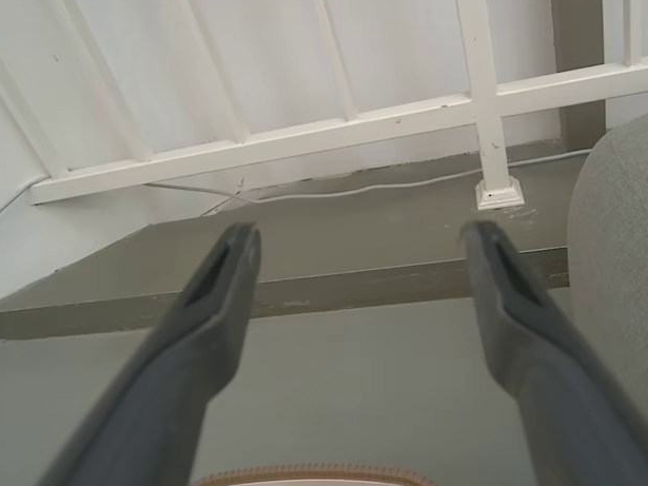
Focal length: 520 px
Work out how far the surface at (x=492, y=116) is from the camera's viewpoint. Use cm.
74.2 centimetres.
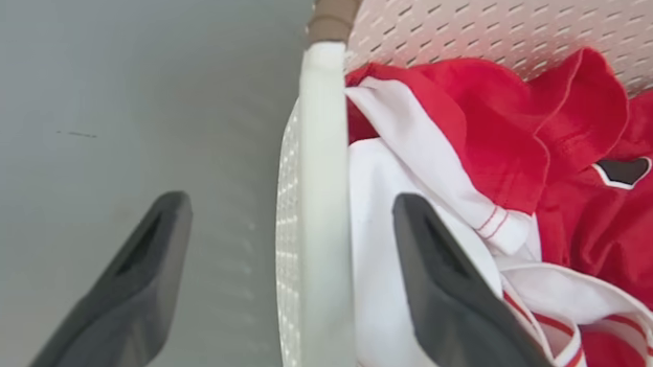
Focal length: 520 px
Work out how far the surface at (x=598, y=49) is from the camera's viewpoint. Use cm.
24.1 centimetres.
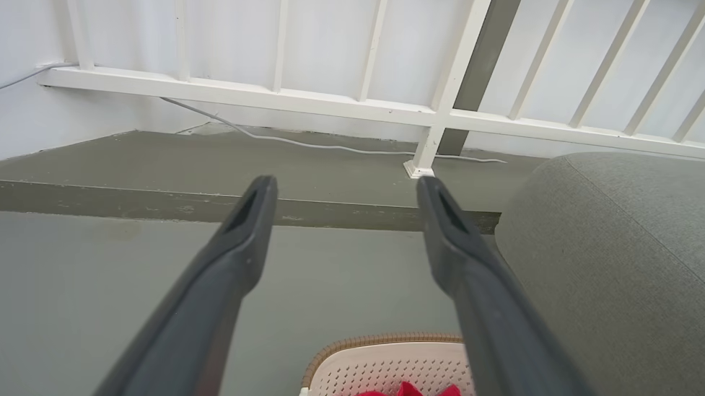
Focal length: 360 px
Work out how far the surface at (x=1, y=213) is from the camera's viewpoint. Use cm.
65.1 centimetres.
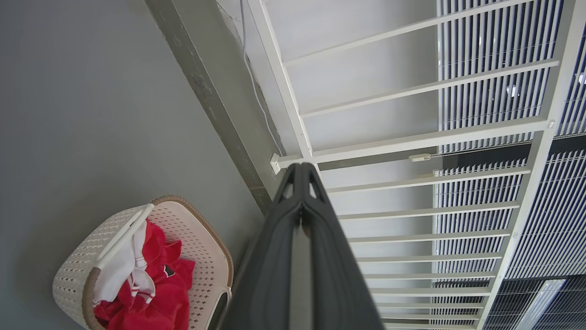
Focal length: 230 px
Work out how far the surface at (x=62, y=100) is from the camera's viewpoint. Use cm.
37.9 centimetres.
